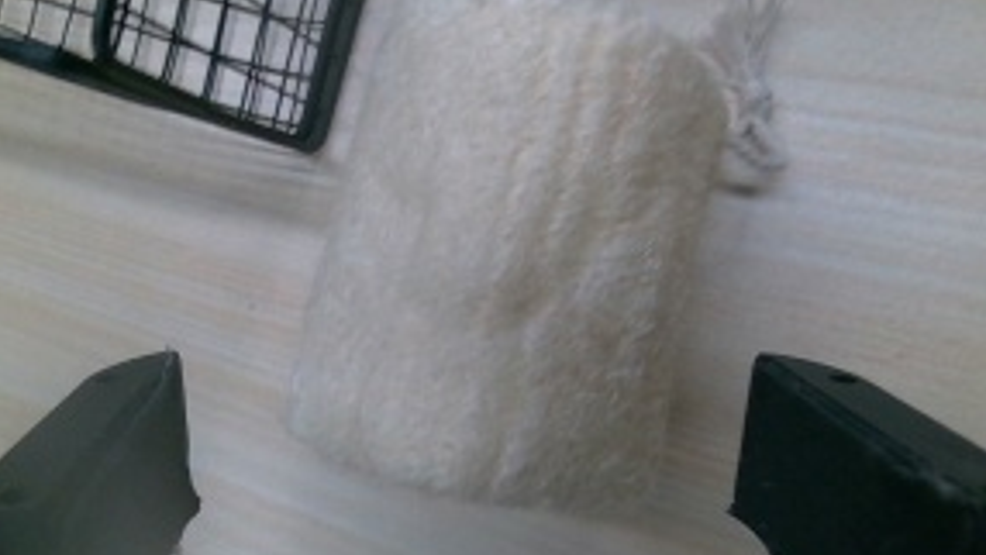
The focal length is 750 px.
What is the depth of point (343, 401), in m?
0.115
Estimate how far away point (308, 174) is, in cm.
18.4
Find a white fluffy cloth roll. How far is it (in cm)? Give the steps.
Location: (480, 387)
Edge pixels: (461, 496), (559, 2)
Span in pixels = √((559 − 461)² + (496 − 2)²) = 504 px
Real span ≈ 7.1 cm
Distance from the camera = focal length × real span / span in pixels = 750 × 7.1 / 504 = 10.6 cm
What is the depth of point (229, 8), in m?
0.188
